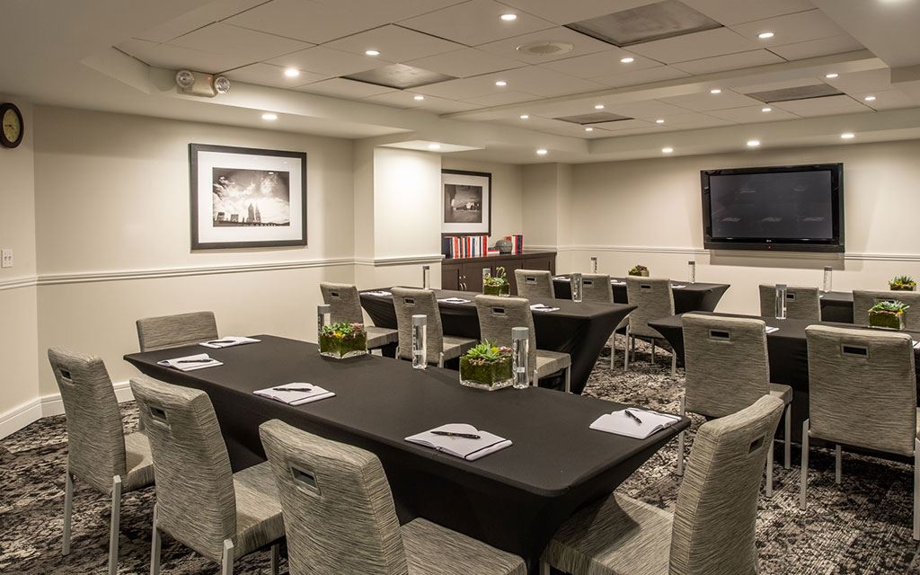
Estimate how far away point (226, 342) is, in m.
3.65
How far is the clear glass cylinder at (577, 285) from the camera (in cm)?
553.5
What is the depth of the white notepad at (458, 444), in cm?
198.9
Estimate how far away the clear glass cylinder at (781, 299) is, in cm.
462.1
